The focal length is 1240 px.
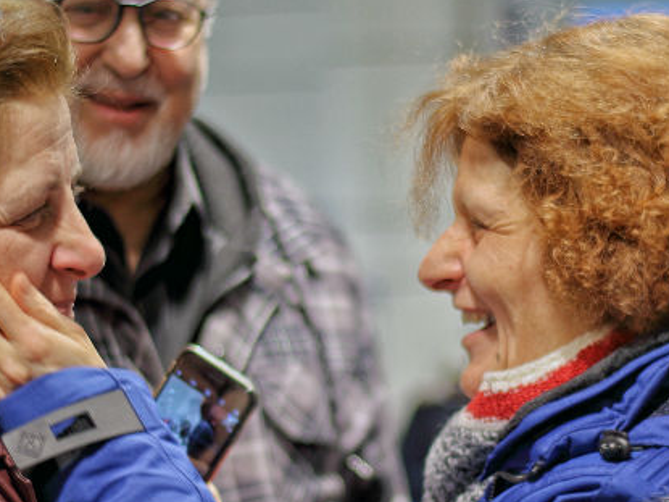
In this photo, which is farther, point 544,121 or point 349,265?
point 349,265

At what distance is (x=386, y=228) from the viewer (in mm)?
5528

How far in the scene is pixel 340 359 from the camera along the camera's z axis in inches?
92.9

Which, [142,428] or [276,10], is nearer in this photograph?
[142,428]

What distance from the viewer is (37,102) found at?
1.46m

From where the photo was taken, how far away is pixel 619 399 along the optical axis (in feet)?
4.85

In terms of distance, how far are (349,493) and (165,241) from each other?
0.62m

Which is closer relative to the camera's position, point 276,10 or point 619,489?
point 619,489

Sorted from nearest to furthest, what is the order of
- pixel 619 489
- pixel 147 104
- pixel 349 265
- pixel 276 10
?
pixel 619 489, pixel 147 104, pixel 349 265, pixel 276 10

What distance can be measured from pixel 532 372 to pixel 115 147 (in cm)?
80

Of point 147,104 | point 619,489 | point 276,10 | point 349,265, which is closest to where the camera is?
point 619,489

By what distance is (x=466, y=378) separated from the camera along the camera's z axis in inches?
67.1

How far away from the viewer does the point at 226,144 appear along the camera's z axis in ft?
7.82

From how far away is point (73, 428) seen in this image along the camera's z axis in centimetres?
145

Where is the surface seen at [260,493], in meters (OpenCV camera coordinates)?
(-0.12, 0.40, 2.06)

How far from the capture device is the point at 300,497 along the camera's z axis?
2167 millimetres

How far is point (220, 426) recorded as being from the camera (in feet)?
5.84

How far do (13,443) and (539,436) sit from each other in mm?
629

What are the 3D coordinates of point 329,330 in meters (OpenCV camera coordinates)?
(-0.01, 0.15, 2.35)

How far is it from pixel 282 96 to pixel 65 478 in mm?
6006

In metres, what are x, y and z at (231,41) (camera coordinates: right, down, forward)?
(-0.61, -1.25, 7.43)

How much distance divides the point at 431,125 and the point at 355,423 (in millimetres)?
801

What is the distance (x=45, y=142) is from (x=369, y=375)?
3.70 feet
